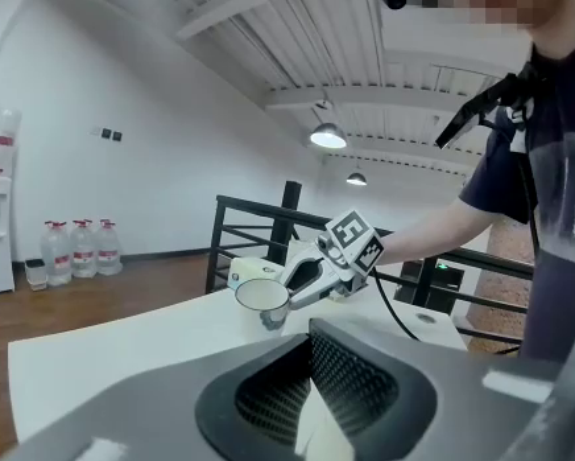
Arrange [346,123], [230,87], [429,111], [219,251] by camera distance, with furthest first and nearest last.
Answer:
[346,123] → [230,87] → [429,111] → [219,251]

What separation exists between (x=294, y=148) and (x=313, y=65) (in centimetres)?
179.0

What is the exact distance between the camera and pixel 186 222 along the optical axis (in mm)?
2449

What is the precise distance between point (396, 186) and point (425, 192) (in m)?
0.63

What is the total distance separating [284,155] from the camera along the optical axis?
11.584ft

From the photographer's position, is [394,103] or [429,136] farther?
[429,136]

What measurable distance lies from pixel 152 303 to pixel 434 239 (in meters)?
1.95

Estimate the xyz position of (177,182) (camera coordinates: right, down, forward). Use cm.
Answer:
(-131.9, -56.2, 219.2)

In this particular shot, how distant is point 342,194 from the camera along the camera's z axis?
13.609 ft

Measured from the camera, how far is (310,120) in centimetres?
343.4

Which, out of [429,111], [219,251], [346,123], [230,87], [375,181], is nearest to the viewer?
[219,251]

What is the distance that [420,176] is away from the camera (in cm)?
358.3

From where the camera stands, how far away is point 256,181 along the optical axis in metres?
3.21

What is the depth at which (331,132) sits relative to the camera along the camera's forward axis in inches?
86.13

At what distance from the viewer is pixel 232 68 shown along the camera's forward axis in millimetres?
2142

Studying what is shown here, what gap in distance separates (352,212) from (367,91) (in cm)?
263.8

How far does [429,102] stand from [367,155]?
2168 mm

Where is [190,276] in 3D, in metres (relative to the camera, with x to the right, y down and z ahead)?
(-1.094, 0.519, 2.107)

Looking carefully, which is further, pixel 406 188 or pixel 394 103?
pixel 406 188

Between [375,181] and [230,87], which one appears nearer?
[230,87]

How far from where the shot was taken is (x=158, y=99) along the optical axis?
66.76 inches

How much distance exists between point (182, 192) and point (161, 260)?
35.72 inches

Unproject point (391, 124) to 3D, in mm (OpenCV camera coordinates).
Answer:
(1698, -1763, 2806)
